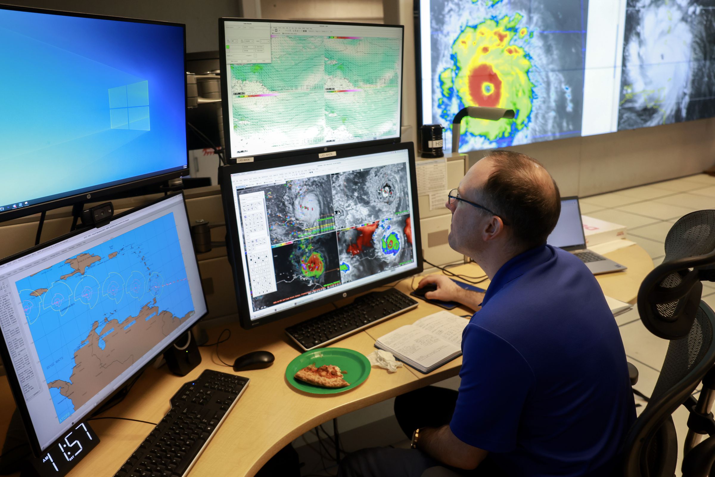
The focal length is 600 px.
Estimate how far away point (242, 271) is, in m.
1.47
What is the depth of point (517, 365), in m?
1.13
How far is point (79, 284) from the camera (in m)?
1.17
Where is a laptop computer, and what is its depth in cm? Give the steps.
Position in the image: (577, 239)
Opposite edges: (561, 198), (603, 272)
Size in the image = sqrt((603 - 561)**2 + (272 - 198)**2) = 85 px
True size ~ 28.2 cm
Distance = focal length * true size / size in the image = 600 * 28.2 / 85 = 199.1 cm
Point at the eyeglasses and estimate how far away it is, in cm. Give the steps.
Position in the image: (456, 197)
Opposite edges: (447, 194), (506, 220)
Size in the image = sqrt((506 - 447)**2 + (220 - 194)**2) = 64 px
True size ~ 15.0 cm
Distance = focal length * true size / size in the image = 600 * 15.0 / 64 = 140.6 cm
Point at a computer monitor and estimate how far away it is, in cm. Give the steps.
Position in the image: (320, 228)
Opposite edges: (231, 261), (415, 191)
Size in the image = sqrt((415 - 231)**2 + (261 - 191)**2) = 197 px
True size ~ 52.1 cm
Distance = focal length * true size / size in the image = 600 * 52.1 / 197 = 158.7 cm
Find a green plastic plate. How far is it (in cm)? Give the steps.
Position in the image: (329, 358)
Opposite edges: (285, 372), (369, 365)
Size in the image = sqrt((369 - 285)**2 + (372 - 365)**2) = 84 px
True size ~ 20.5 cm
Distance = focal length * true size / size in the image = 600 * 20.5 / 84 = 146.4 cm
